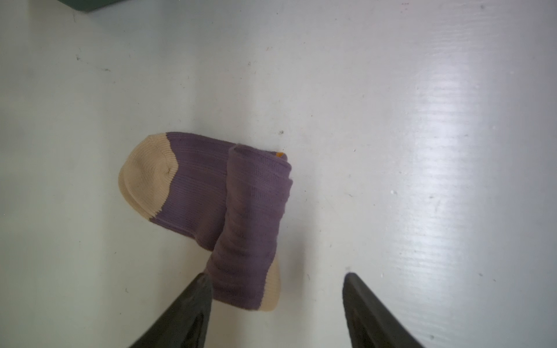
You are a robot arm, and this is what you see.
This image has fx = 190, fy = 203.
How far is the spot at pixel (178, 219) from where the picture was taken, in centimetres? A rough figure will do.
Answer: The camera is 18 cm from the spot at pixel (178, 219).
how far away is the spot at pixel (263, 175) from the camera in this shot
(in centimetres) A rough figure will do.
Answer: I'd say 13 cm.
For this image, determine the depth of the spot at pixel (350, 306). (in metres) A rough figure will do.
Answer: Somewhere near 0.09 m.
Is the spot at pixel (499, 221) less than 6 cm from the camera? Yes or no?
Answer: no
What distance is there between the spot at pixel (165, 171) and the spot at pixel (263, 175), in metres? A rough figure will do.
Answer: Roughly 0.11 m in a straight line.
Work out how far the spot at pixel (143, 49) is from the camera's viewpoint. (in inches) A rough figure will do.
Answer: It's 8 in away.
